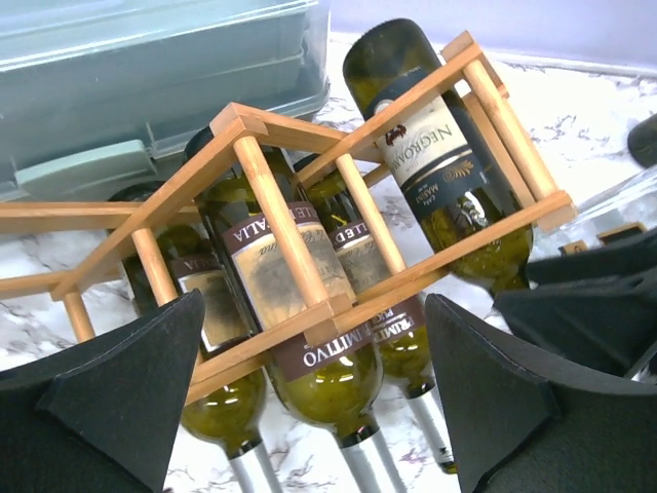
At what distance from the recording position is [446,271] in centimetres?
27.5

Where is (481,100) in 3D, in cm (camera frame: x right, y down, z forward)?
(9.4, -9.5, 25.0)

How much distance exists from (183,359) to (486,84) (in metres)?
0.231

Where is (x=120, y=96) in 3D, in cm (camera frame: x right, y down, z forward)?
(-15.0, -11.0, 28.2)

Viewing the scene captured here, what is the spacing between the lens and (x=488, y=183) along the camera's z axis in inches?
11.05

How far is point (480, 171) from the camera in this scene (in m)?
0.282

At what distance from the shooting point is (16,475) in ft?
0.214

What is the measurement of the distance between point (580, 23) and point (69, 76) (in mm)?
600

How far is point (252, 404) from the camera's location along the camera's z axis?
0.984 ft

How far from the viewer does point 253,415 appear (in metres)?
0.302

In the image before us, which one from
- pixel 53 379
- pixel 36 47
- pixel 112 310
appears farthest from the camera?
pixel 112 310

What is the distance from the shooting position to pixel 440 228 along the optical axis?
29.4cm

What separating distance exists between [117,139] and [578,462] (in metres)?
0.343

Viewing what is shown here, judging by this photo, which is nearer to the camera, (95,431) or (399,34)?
(95,431)

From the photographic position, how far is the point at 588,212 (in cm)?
39.9

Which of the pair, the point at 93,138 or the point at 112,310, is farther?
the point at 112,310

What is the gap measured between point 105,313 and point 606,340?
0.413m

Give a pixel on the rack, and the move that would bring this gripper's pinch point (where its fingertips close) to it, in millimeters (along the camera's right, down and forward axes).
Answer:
[298, 247], offset (-10, -21, 52)
